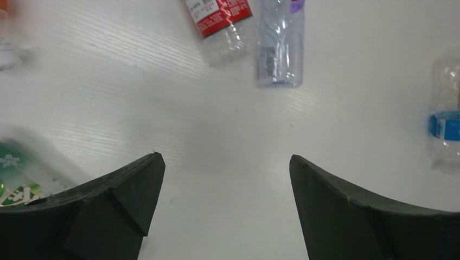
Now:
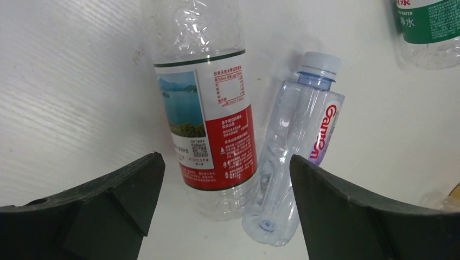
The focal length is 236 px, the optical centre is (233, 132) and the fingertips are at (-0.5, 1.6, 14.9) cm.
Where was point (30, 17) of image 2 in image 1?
out of view
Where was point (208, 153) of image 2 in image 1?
out of view
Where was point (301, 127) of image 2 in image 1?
out of view
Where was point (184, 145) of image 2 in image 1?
[195, 0]
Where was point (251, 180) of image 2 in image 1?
[251, 22]
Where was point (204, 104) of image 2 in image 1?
out of view
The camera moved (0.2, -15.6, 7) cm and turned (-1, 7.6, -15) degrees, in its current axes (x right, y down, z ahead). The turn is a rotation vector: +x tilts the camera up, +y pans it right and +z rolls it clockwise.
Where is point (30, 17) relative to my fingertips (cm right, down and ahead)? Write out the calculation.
In image 1: out of view, so can't triangulate
Estimated depth ≈ 14.8 cm
Right of the camera ≈ -12.9 cm
Down from the camera ≈ -7.3 cm
From the fingertips = (right, down, depth) - fingertips = (-12.9, -7.3, 14.8) - (-0.5, 1.6, 14.9) = (-12.4, -8.9, -0.1) cm
Between the fingers? no
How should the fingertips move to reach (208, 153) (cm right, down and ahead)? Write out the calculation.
In image 1: out of view, so can't triangulate
Estimated depth ≈ 15.6 cm
Right of the camera = (x - centre x) · depth / focal length = (208 - 233) · 15.6 / 236 = -1.7 cm
Down from the camera = (y - centre y) · depth / focal length = (153 - 132) · 15.6 / 236 = 1.4 cm
From the fingertips = (right, down, depth) - fingertips = (-1.7, 1.4, 15.6) - (-0.5, 1.6, 14.9) = (-1.2, -0.2, 0.7) cm
Between the fingers? maybe
